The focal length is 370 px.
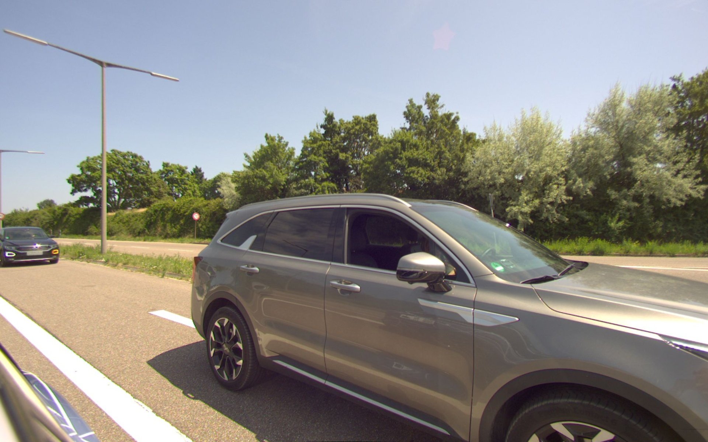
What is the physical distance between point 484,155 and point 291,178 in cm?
1709

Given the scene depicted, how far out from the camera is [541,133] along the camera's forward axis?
20.8m

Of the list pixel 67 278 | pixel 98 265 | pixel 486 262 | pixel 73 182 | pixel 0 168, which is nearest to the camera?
pixel 486 262

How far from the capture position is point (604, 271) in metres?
2.41

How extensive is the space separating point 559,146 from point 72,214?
2963 inches

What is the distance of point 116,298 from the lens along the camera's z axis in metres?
7.63

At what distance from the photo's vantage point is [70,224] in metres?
64.1

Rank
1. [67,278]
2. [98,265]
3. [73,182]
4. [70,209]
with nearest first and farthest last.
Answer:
[67,278] < [98,265] < [73,182] < [70,209]

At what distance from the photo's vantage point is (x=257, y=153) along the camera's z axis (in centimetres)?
3481

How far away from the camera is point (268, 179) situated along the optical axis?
28245mm

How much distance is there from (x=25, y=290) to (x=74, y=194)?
59.1 m

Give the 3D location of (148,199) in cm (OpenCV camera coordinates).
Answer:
(-3755, -371, 6895)

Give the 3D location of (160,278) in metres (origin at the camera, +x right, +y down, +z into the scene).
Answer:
(-5.39, 1.64, 10.52)

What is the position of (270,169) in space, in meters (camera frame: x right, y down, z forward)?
(-6.05, -3.77, 28.42)

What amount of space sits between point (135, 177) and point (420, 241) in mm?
64640

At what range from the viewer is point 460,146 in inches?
925

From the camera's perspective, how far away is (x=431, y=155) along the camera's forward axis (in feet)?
77.1

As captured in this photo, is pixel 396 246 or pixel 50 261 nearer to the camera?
pixel 396 246

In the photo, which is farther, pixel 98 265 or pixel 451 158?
pixel 451 158

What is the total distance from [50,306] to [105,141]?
12360 mm

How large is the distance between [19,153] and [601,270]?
4885 centimetres

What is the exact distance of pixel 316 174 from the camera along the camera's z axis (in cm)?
2972

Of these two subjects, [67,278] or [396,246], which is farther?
[67,278]
